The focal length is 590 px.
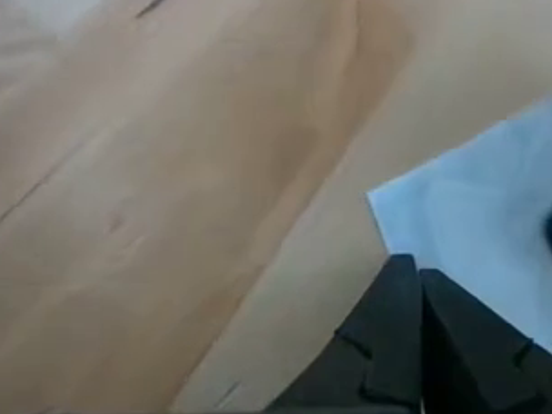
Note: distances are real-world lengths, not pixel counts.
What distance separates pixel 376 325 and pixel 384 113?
0.156 feet

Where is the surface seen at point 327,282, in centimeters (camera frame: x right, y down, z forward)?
(1.0, 1.3, 10.6)

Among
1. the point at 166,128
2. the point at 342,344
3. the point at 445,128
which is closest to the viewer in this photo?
the point at 342,344

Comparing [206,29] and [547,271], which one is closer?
[206,29]

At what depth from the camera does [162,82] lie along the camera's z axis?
0.095 metres

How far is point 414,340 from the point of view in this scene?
2.95 inches

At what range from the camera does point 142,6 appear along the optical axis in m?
0.093

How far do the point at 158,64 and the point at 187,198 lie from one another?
2.1 cm

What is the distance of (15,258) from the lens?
86 mm

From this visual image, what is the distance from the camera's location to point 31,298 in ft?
0.286

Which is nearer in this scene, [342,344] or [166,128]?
[342,344]

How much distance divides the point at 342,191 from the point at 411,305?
0.094 ft

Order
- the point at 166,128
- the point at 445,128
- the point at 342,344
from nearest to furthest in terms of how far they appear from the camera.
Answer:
1. the point at 342,344
2. the point at 166,128
3. the point at 445,128

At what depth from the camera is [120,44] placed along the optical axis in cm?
9.2

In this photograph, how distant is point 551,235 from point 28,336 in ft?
0.340

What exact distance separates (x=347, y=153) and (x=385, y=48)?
2.3 cm

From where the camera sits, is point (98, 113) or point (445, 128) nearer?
point (98, 113)

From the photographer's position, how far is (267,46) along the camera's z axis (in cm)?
10.1

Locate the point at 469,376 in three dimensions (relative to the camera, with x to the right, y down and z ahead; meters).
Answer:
(0.023, 0.020, 0.067)

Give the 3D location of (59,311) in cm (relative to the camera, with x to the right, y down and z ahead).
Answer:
(-3.0, 1.5, 8.9)

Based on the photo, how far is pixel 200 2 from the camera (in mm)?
97

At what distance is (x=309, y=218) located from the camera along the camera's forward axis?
10.5 centimetres
